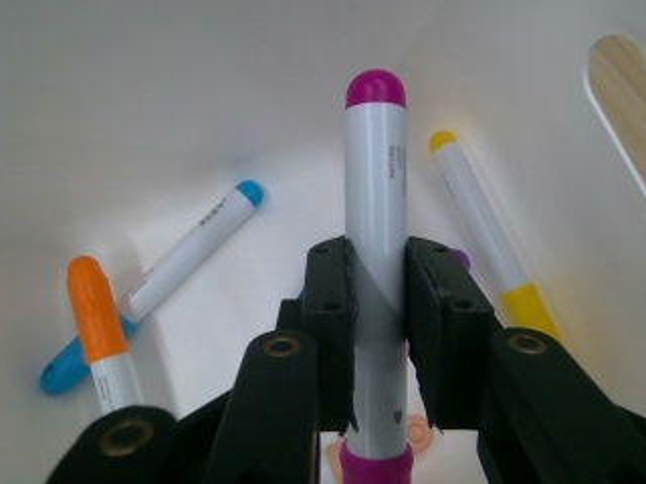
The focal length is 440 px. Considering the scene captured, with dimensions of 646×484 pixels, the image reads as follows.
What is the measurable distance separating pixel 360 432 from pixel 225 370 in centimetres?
12.8

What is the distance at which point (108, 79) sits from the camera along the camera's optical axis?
0.492ft

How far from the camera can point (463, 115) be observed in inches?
8.34

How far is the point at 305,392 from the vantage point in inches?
2.43

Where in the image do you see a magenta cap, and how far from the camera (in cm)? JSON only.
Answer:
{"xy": [376, 89], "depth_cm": 10.4}

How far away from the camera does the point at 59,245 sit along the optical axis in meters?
0.216

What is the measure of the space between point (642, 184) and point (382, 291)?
10.6 centimetres

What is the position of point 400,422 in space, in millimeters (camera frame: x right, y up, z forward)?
(18, -41, 99)

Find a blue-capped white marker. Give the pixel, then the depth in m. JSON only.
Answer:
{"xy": [192, 236], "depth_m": 0.219}

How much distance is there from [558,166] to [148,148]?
0.561ft

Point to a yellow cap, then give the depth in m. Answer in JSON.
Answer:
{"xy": [527, 307], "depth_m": 0.204}

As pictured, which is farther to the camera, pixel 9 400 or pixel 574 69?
pixel 9 400

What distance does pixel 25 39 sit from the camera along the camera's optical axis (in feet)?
0.419

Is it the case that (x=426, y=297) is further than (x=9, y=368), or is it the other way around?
(x=9, y=368)

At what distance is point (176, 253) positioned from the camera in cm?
21.6

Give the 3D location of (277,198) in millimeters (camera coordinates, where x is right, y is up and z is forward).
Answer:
(-24, 23, 237)

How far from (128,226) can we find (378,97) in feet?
0.549

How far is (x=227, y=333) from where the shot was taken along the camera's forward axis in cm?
21.8

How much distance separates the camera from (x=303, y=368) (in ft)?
0.219

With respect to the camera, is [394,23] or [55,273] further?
[55,273]
